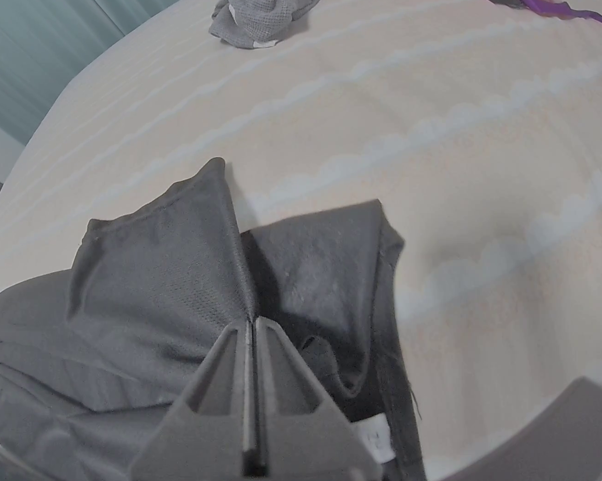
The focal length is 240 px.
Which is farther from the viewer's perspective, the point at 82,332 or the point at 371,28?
the point at 371,28

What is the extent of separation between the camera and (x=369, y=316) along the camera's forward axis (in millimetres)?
96

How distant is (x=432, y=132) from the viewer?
0.403 ft

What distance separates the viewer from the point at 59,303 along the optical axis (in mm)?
139

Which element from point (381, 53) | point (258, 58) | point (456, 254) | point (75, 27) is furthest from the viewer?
point (75, 27)

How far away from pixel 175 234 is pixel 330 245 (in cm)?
8.9

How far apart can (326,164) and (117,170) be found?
210 mm

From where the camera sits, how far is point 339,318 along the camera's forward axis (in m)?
0.099

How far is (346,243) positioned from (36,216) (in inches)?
16.98

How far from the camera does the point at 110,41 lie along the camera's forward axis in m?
0.805

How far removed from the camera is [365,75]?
0.150m

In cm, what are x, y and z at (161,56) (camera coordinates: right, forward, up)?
(-23.2, 29.0, 32.1)

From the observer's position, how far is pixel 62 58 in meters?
0.741

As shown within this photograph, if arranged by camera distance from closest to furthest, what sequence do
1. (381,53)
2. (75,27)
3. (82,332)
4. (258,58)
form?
1. (82,332)
2. (381,53)
3. (258,58)
4. (75,27)

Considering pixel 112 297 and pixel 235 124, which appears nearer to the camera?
pixel 112 297

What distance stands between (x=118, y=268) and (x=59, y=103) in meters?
1.114

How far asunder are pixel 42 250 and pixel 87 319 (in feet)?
0.578

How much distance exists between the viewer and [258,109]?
164 millimetres

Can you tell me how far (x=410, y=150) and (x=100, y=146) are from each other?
34.5 centimetres

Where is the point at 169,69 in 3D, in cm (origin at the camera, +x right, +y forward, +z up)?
(-18.2, 25.2, 24.6)

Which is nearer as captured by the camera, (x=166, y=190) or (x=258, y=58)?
(x=166, y=190)

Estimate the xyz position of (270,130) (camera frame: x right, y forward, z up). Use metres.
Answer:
(-0.019, 0.152, 0.076)

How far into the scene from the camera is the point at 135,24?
0.782 metres
